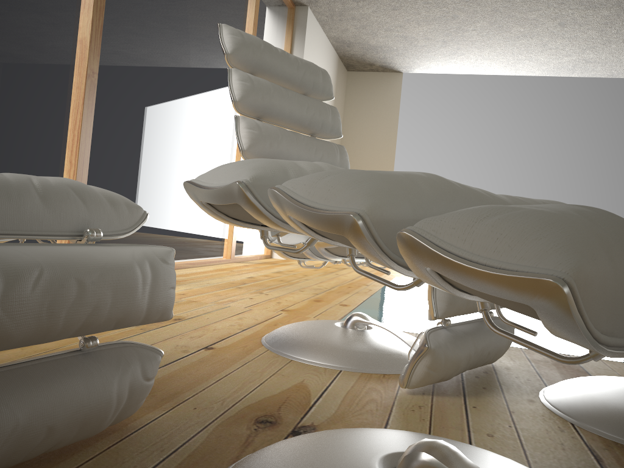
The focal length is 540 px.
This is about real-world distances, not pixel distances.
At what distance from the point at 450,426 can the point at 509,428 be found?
4.9 inches

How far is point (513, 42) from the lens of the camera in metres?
5.62

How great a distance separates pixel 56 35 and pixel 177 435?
1944mm

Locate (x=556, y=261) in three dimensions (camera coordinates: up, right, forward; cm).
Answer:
(-2, 14, 30)

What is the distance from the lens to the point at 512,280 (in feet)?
1.01

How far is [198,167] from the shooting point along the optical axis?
142 inches

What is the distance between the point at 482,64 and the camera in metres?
6.44

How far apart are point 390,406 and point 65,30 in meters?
2.05

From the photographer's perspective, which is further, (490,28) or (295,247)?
(490,28)

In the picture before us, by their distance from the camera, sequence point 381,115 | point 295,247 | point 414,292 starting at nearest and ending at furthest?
point 295,247, point 414,292, point 381,115

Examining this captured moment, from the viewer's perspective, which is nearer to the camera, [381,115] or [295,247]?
[295,247]

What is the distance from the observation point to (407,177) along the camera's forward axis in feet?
1.61

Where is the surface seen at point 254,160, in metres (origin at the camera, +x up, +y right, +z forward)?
(0.06, -0.06, 0.58)

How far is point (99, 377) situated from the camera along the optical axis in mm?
773

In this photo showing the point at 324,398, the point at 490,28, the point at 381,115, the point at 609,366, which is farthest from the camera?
the point at 381,115

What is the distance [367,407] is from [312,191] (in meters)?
0.77

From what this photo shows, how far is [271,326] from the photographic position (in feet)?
6.05

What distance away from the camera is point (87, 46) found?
2.41m

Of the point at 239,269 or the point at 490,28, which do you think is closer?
the point at 239,269

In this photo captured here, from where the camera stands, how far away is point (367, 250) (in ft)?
1.40

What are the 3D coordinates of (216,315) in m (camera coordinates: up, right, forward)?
(-0.35, -0.35, 1.96)

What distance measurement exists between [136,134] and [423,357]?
2.17 metres

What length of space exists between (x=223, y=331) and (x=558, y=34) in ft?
16.4
